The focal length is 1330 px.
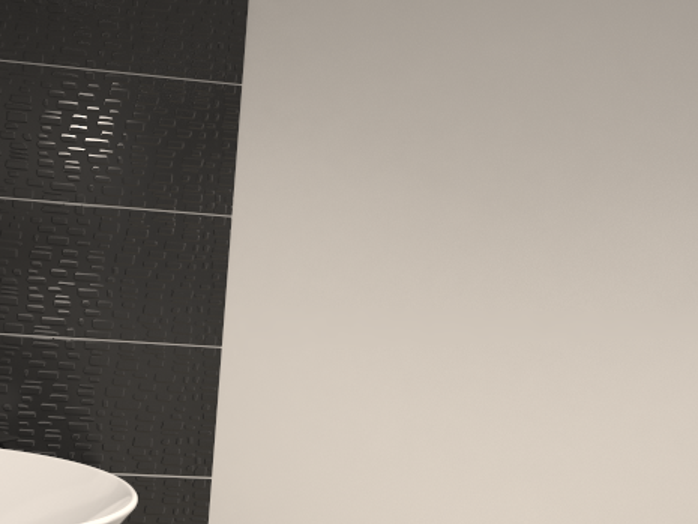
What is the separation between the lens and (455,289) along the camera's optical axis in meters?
2.96

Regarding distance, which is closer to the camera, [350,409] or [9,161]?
[9,161]

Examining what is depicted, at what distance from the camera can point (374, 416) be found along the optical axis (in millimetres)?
2919

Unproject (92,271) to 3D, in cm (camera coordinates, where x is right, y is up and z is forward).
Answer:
(-54, -2, 275)

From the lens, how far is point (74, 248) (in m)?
2.74

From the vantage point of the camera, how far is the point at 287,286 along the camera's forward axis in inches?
113

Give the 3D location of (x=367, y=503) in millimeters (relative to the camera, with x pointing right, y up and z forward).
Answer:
(38, -530, 2921)

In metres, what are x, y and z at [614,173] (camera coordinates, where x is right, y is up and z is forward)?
(0.60, 0.20, 3.04)

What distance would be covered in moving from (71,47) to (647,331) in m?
1.43

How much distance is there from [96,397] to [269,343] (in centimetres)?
38

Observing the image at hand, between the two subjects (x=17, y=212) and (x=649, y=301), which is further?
(x=649, y=301)

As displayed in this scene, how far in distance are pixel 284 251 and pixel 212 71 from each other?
412 millimetres

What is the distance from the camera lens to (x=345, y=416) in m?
2.90

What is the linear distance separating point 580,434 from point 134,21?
135 centimetres

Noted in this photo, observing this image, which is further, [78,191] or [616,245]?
[616,245]

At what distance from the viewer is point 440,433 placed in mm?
2959

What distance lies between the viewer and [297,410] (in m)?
2.87

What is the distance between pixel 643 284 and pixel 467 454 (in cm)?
56

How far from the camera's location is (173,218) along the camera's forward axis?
9.15 feet

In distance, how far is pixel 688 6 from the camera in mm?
3079

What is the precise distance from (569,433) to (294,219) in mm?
798
